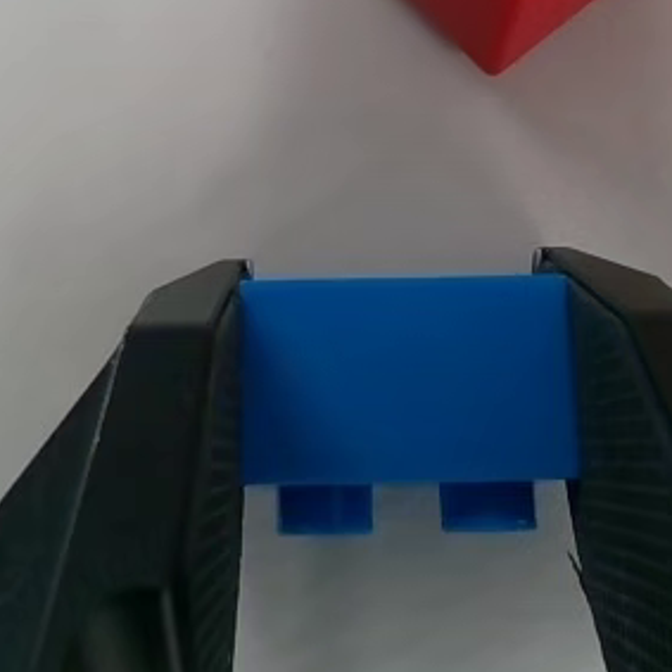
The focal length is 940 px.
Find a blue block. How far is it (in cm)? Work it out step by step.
Position in the image: (409, 385)
Edge pixels: (406, 279), (410, 483)
Size in the image = sqrt((410 - 406)^2 + (483 - 279)^2) = 204 px
Physical size: about 1.9 cm
Depth = focal length * physical size / size in the image = 940 * 1.9 / 204 = 8.8 cm
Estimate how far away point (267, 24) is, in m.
0.121
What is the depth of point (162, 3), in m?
0.122
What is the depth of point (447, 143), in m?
0.115
